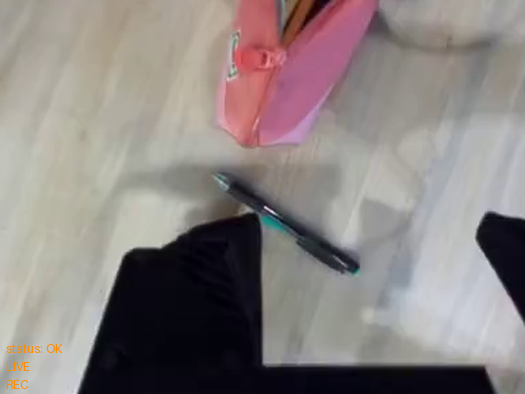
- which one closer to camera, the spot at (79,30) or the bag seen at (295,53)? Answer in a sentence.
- Weighing the spot at (79,30) against the bag seen at (295,53) for camera distance, the nearer is the bag seen at (295,53).
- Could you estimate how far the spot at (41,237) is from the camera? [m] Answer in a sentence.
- The distance from the camera to the spot at (41,237) is 0.412m.
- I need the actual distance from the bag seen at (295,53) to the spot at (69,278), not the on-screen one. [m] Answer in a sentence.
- The distance separating the bag seen at (295,53) and the spot at (69,278) is roughly 0.259m.
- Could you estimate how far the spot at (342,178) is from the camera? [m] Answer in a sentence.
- The spot at (342,178) lies at roughly 0.422m from the camera.
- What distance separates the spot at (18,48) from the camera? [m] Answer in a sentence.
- The distance between the lens and the spot at (18,48) is 0.421m.
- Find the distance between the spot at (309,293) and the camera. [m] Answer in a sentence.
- The estimated depth of the spot at (309,293) from the camera is 0.417m.
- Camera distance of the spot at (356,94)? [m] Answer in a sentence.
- Relative to the camera, the spot at (356,94) sits at a depth of 0.426m.
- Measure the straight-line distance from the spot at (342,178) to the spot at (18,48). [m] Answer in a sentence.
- The straight-line distance between the spot at (342,178) and the spot at (18,48) is 0.300m.
